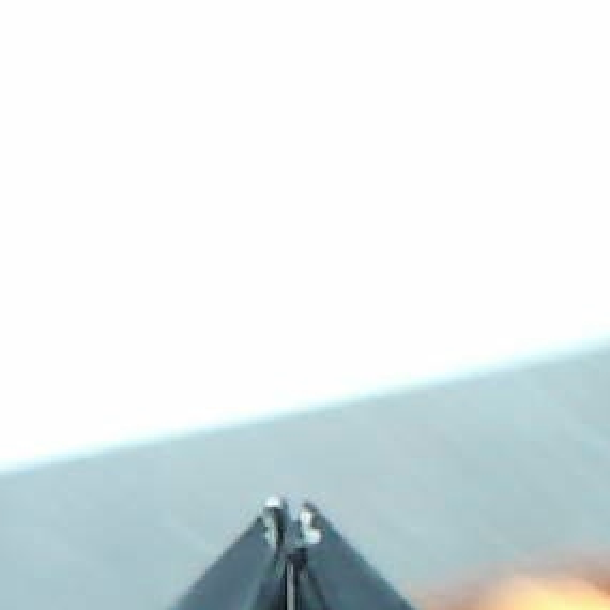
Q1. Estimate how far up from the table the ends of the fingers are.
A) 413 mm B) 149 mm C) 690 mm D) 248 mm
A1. D)

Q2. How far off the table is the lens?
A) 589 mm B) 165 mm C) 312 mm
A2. C)

